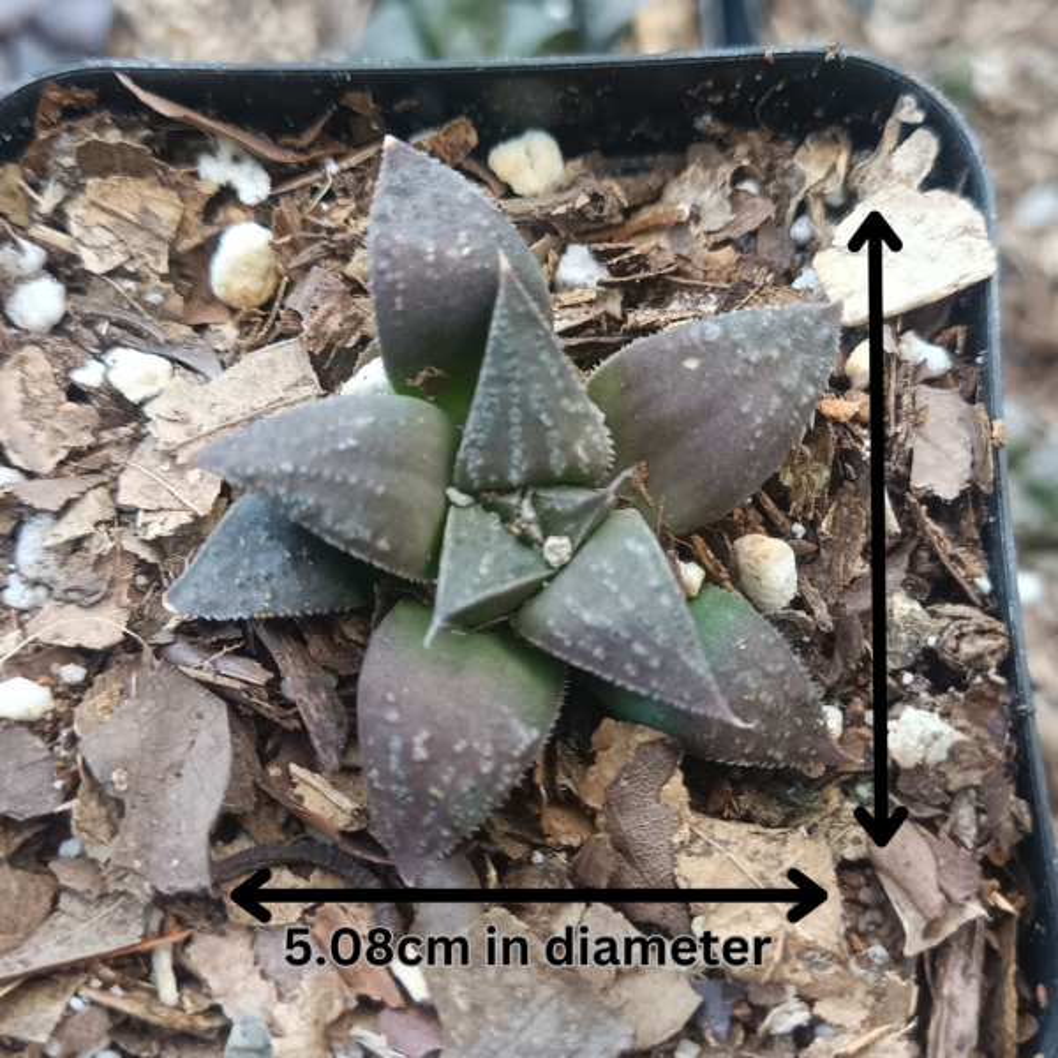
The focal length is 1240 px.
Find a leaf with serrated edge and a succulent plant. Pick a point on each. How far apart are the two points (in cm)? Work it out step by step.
Leaf with serrated edge: at (438, 270), depth ≈ 9.9 cm
Succulent plant: at (519, 521), depth ≈ 9.8 cm
Offset across the image ≈ 2.1 cm
Depth offset = 9.9 - 9.8 = 0.1 cm
Straight-line distance = √(offset across the image² + depth offset²) = √(2.1² + 0.1²) = 2.1 cm
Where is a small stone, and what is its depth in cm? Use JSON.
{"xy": [244, 267], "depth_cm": 12.1}
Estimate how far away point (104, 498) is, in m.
0.12
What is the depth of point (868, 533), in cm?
11.6
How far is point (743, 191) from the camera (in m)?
0.12
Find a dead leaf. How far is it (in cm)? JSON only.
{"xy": [164, 776], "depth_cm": 11.1}
